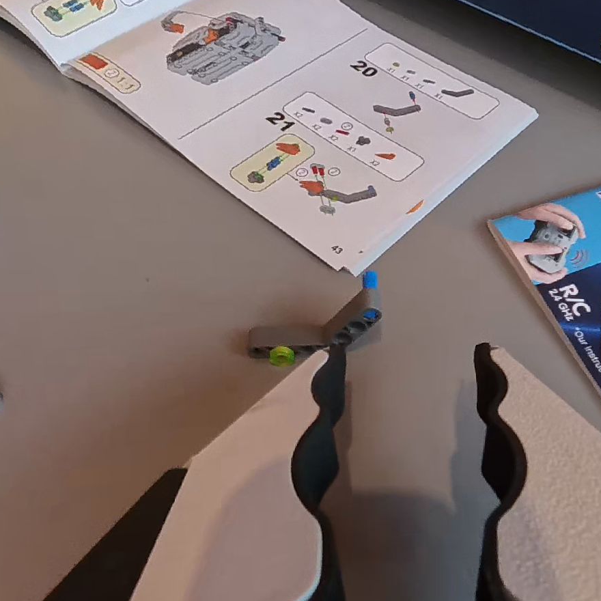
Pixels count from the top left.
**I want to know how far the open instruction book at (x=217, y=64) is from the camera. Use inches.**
11.4

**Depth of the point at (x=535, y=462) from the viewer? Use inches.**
3.3

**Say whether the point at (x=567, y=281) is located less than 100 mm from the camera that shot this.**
No.

